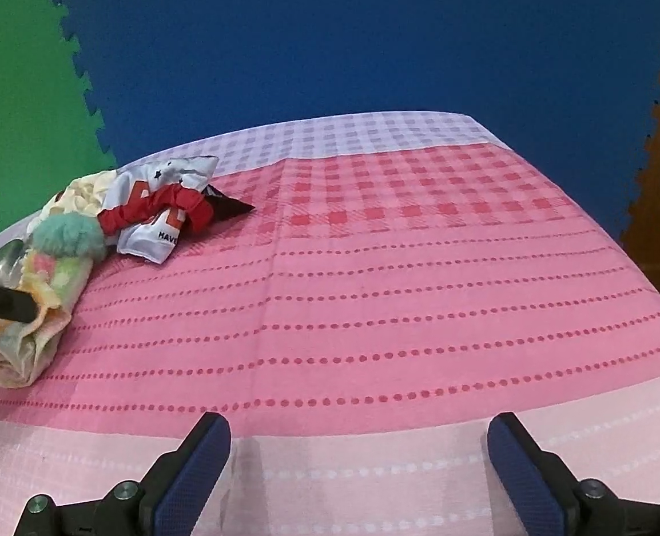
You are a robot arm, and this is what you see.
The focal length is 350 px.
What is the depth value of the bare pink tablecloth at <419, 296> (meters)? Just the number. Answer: 0.169
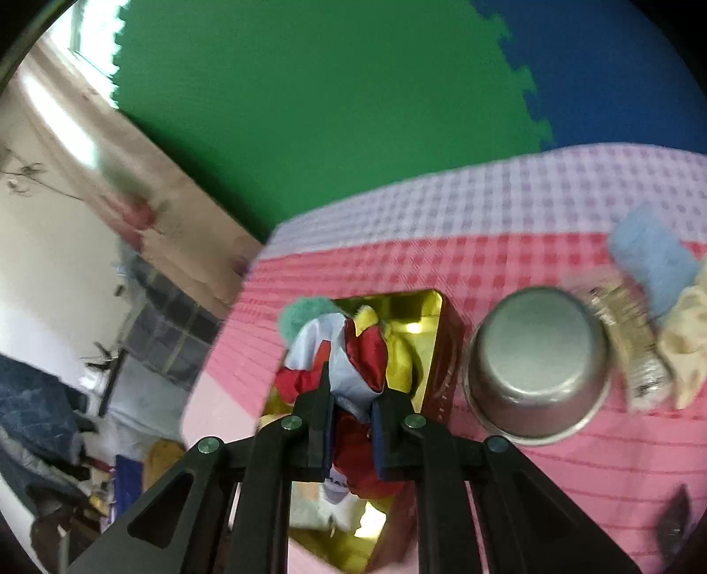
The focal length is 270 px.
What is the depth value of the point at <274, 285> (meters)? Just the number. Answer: 0.521
